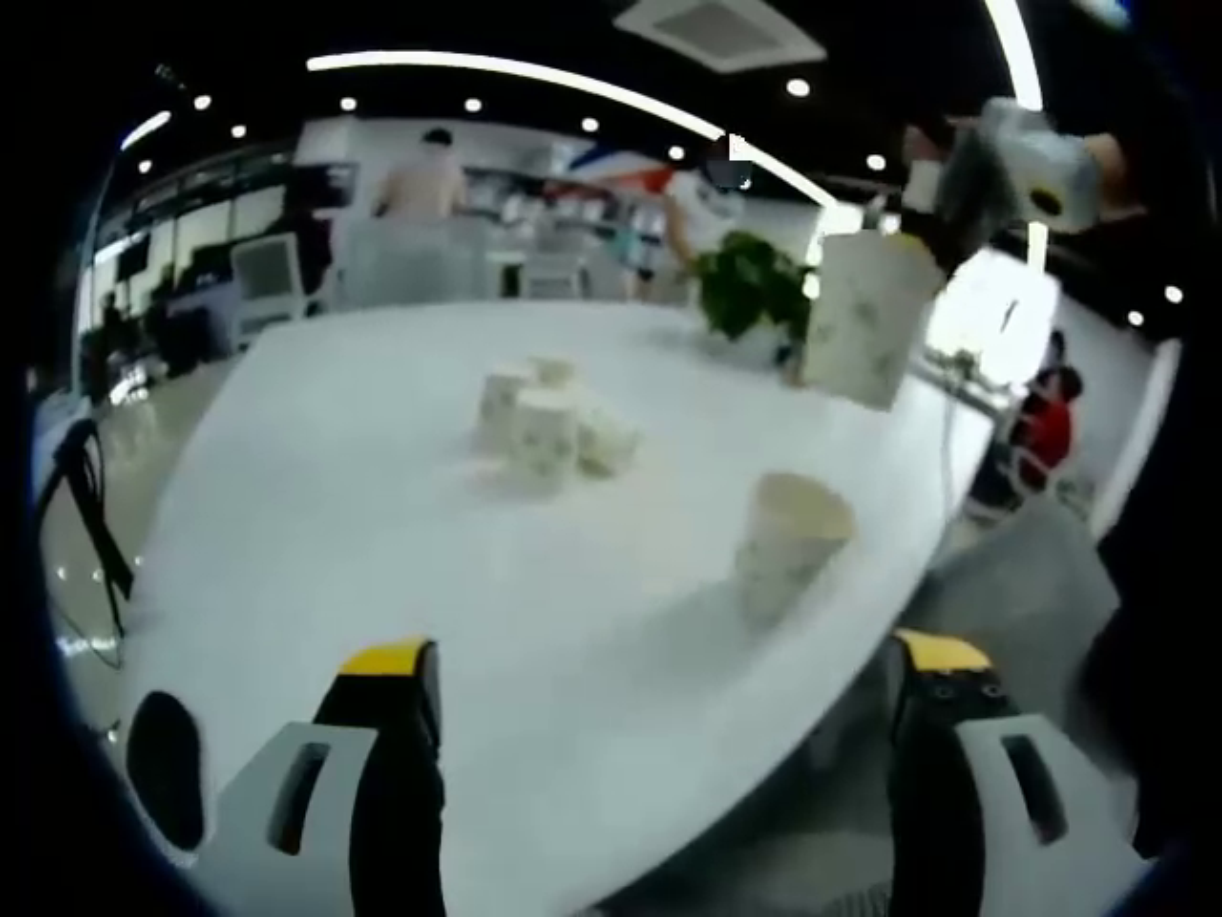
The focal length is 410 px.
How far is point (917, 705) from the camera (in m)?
0.061
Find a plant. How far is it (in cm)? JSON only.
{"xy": [749, 287], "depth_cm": 76.7}
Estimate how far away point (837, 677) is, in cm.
23.4
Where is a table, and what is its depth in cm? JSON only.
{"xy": [382, 574], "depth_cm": 23.0}
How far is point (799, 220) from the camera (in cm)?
469.6
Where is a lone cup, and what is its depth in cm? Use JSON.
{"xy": [787, 541], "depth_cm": 22.1}
